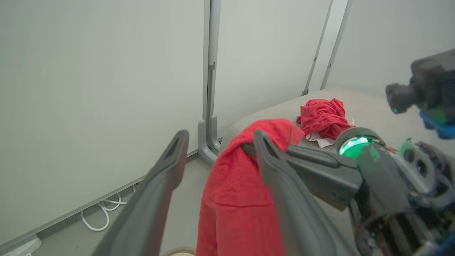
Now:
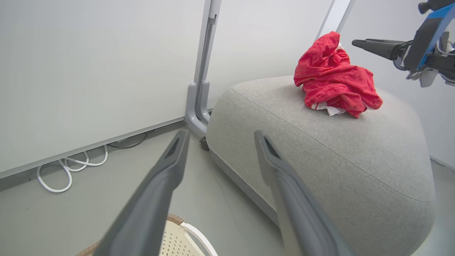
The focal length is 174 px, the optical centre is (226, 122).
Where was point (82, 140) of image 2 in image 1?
[115, 184]
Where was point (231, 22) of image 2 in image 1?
[229, 63]
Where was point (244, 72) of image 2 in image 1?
[248, 100]
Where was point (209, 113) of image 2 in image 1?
[220, 142]
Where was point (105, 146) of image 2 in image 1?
[133, 186]
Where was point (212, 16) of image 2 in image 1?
[211, 63]
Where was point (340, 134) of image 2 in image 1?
hidden
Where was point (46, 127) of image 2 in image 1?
[87, 179]
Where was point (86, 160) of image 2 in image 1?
[119, 200]
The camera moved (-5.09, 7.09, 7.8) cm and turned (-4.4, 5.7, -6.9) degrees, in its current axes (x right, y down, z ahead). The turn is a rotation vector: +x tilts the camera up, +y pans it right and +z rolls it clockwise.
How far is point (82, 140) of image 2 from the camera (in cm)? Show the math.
Same point in image 1: (115, 184)
Lens distortion: too large to triangulate
Depth by eye ≈ 51.7 cm
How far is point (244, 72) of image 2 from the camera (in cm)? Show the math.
Same point in image 1: (248, 100)
Lens distortion: small
Without the rotation = (248, 100) rotated by (4.4, -5.7, 6.9) degrees = (234, 88)
Parallax in y = 88 - 72 = 16 px
Pixels from centre = 88 - 122 = -34 px
Depth = (focal length * move down - pixels from centre * move ahead) / parallax = (174 * 7.09 - (-34) * 7.8) / 16 = (1233.66 - (-265.2)) / 16 = 1498.86 / 16 = 93.7 cm
